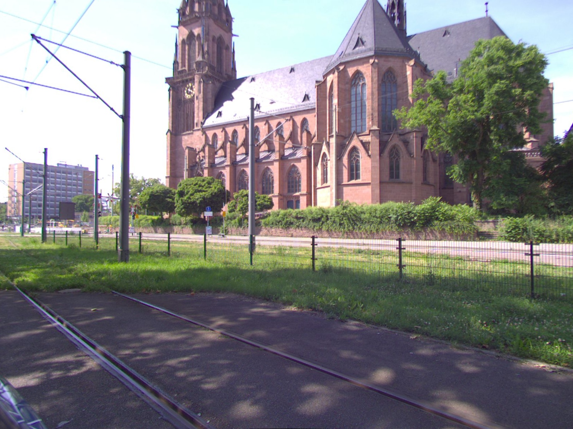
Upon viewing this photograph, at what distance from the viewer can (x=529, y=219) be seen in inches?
1087

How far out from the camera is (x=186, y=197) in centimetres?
4835

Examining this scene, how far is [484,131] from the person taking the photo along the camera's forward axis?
31.3m

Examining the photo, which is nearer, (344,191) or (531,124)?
(531,124)

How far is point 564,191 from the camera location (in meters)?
30.2

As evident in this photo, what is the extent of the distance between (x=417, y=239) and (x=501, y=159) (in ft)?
33.8

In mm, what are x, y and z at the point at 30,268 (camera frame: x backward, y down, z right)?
(-11909, 1731, -8474)

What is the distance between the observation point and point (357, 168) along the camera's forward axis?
135 feet

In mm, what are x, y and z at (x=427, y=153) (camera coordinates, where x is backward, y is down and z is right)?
(-42415, -7053, 16842)

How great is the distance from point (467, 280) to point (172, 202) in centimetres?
5427

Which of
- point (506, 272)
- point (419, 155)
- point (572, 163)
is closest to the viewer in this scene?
point (506, 272)

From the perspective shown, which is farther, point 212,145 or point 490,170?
point 212,145

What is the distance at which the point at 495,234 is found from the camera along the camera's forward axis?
28415mm

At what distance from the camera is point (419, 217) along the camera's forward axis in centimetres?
2965

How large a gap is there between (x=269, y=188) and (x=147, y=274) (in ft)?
167

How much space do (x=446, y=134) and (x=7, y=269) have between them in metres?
32.9

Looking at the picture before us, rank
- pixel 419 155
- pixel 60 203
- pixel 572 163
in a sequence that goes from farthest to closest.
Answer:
1. pixel 60 203
2. pixel 419 155
3. pixel 572 163

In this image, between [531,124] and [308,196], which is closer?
[531,124]

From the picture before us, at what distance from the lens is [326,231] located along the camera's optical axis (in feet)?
118

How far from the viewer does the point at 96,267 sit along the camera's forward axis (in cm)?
1167

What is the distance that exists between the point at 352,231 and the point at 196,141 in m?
49.3

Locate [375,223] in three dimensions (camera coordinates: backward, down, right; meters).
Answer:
(-32.41, 0.76, 8.06)

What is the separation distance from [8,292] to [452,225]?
2817 centimetres
